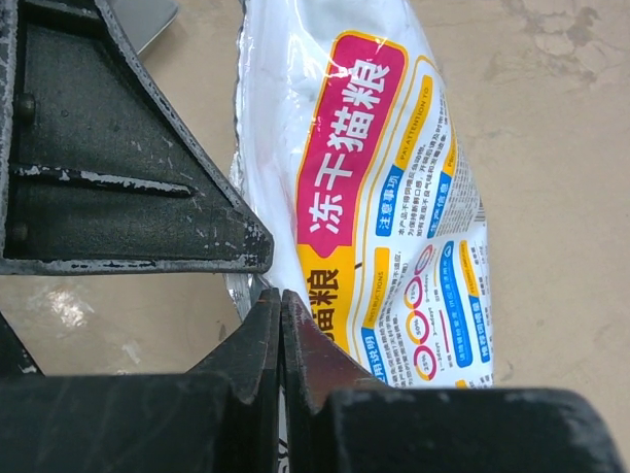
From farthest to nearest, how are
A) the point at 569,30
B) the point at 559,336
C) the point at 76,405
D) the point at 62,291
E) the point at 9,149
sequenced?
1. the point at 569,30
2. the point at 559,336
3. the point at 62,291
4. the point at 9,149
5. the point at 76,405

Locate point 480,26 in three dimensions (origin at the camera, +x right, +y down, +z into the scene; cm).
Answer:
(16.7, -21.4, 46.9)

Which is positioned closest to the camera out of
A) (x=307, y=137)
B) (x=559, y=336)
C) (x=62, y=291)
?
(x=307, y=137)

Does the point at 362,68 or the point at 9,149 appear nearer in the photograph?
the point at 9,149

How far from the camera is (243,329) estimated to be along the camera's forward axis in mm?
104

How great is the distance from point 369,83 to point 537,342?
37.4cm

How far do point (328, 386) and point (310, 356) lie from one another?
0.052ft

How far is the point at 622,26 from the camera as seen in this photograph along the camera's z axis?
0.500m

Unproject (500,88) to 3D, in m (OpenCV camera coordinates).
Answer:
(0.187, -0.149, 0.465)

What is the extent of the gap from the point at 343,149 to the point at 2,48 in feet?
0.356

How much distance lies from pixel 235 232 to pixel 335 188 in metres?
0.049

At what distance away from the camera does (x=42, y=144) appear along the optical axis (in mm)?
105

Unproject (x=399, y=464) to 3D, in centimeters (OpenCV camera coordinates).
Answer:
(0.6, 1.5, 3.0)

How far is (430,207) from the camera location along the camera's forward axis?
0.193m

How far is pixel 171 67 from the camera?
40.5 centimetres

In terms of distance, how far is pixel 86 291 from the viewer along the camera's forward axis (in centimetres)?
37.1

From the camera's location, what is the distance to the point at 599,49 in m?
0.491

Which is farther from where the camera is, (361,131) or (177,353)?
(177,353)

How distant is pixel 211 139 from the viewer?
40.5 centimetres

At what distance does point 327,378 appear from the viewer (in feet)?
0.254

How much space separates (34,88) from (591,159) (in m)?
0.511

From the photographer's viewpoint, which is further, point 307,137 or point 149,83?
point 307,137

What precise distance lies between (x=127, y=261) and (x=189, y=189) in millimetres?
27
